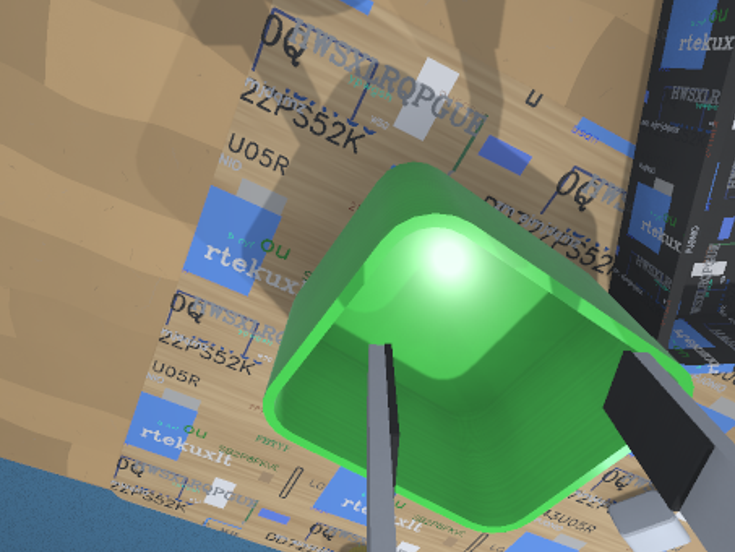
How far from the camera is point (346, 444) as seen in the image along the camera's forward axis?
0.199 m

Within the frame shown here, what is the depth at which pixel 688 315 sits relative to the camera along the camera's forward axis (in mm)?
237

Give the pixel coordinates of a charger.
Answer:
(648, 525)

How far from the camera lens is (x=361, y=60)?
0.177m

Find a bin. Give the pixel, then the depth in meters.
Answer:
(458,354), 0.252 meters

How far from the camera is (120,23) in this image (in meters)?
0.169

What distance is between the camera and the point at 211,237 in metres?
0.219

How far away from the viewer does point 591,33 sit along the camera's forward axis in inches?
6.83

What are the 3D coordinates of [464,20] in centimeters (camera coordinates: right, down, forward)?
(4.1, -10.9, 17.1)

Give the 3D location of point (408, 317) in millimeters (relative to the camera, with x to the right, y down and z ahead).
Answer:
(22, 23, 239)

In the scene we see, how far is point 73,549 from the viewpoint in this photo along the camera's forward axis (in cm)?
172.5

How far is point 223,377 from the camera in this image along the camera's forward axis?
266mm
